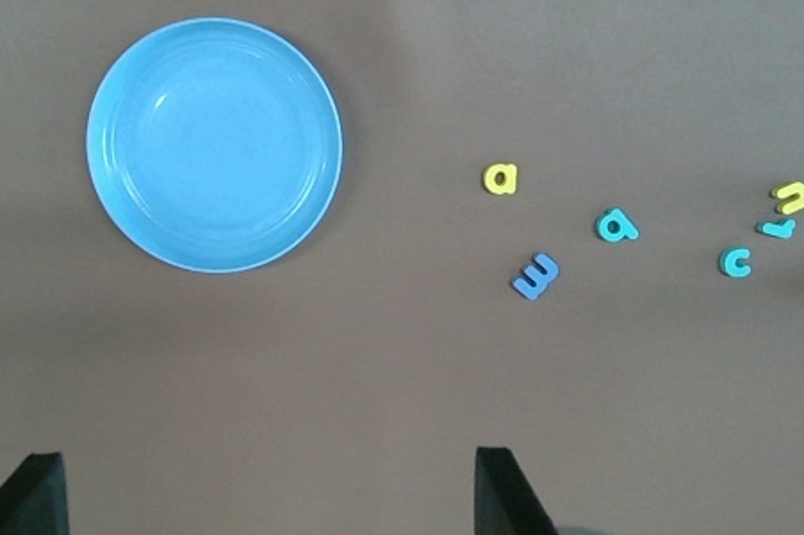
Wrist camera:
**How do I reposition the tool tip sideways and up or down so it's aimed at the blue plate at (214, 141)?
[a] right: 7.3cm / up: 7.6cm
[b] left: 7.3cm / down: 7.6cm
[c] right: 7.3cm / down: 7.6cm
[d] left: 7.3cm / up: 7.6cm**
[d] left: 7.3cm / up: 7.6cm

**Moving forward 90cm along where it's aimed, does the hand stay short of the blue plate?
[a] No
[b] Yes**
[a] No

